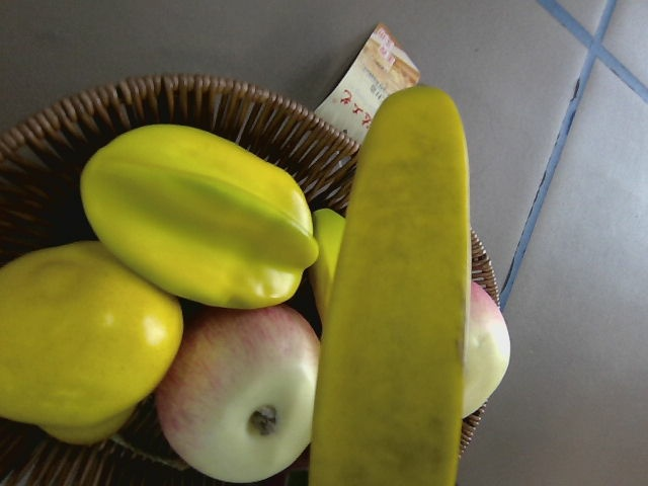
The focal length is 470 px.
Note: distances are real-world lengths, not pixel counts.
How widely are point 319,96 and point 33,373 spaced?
19.1 cm

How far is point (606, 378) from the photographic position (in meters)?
0.45

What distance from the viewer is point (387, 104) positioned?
0.365 feet

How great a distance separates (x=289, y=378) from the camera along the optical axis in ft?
0.64

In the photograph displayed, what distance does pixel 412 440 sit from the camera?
7.7 cm

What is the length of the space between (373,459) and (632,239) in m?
0.45

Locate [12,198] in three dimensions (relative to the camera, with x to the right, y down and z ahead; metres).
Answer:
(-0.120, -0.016, 0.180)

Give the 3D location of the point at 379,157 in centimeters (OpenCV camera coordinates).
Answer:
(1.2, -1.8, 10.2)

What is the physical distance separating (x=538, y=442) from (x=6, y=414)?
0.41m

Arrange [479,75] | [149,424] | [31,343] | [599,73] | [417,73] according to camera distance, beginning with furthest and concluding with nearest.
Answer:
[599,73]
[479,75]
[417,73]
[149,424]
[31,343]

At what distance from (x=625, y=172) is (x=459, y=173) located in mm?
393

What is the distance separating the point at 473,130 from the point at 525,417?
25.3 cm

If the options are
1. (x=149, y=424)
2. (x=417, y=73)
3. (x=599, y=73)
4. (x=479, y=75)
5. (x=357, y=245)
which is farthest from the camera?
(x=599, y=73)

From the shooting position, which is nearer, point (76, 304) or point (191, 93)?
point (76, 304)

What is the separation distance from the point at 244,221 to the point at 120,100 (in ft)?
0.22

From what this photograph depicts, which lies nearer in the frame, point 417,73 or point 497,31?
point 417,73

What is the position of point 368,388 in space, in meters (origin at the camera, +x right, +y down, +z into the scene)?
(0.007, 0.025, 0.081)

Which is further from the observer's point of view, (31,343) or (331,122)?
(331,122)

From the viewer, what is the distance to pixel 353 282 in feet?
0.29

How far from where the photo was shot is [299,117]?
0.21 m

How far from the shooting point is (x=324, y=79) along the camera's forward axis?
0.865 ft

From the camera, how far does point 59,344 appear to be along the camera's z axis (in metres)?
0.16

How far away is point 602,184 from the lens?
0.40m
